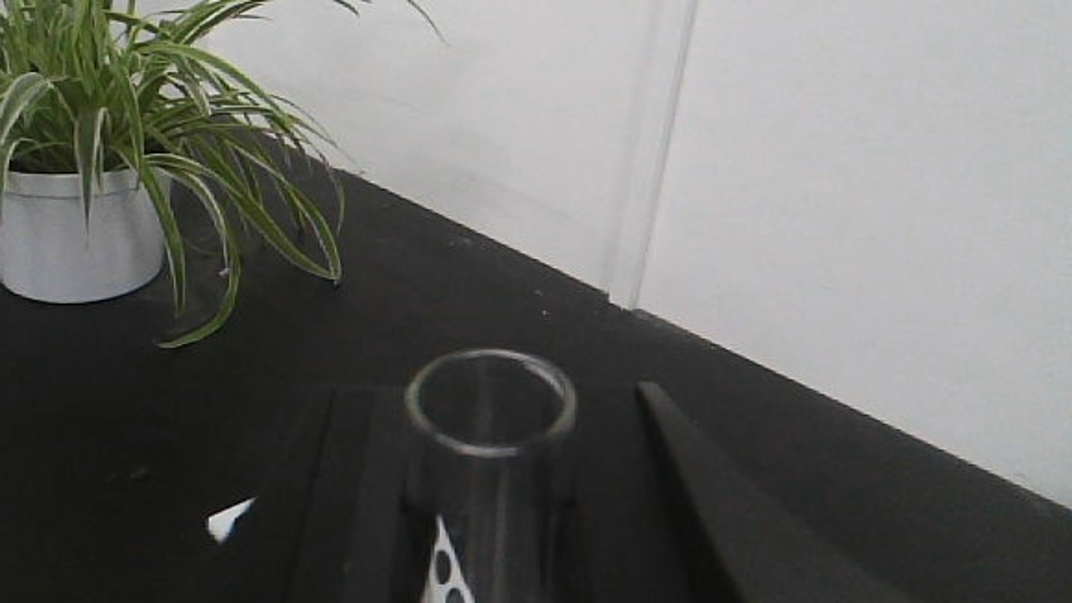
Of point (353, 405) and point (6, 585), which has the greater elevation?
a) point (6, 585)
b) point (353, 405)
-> b) point (353, 405)
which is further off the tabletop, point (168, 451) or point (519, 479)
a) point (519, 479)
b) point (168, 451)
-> a) point (519, 479)
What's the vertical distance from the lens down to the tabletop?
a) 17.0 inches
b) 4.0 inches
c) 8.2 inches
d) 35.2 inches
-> a) 17.0 inches
